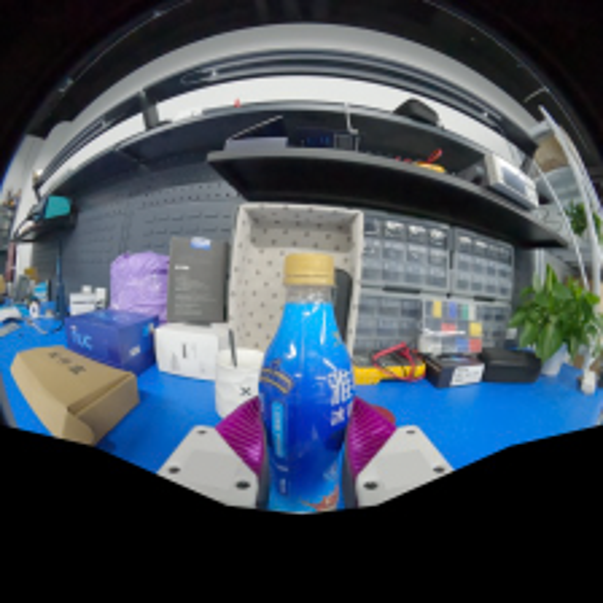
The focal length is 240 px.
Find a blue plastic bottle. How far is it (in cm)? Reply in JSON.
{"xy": [305, 380], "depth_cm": 9.6}
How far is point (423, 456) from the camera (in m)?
0.066
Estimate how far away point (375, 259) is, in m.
0.545
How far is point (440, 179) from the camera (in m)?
0.380
